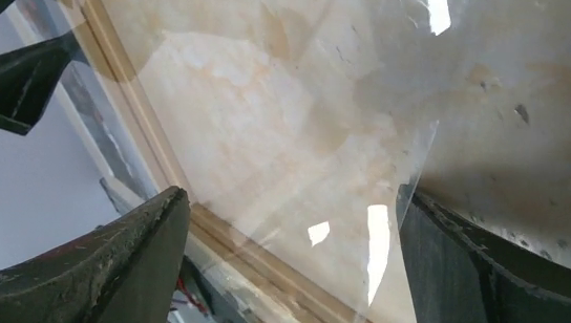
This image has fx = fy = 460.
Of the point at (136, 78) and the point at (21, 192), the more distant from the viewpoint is the point at (21, 192).
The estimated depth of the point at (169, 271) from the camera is 5.1 in.
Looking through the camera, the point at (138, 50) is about 11.3 in away.
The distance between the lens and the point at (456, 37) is 4.0 in.
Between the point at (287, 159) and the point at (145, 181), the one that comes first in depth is the point at (287, 159).
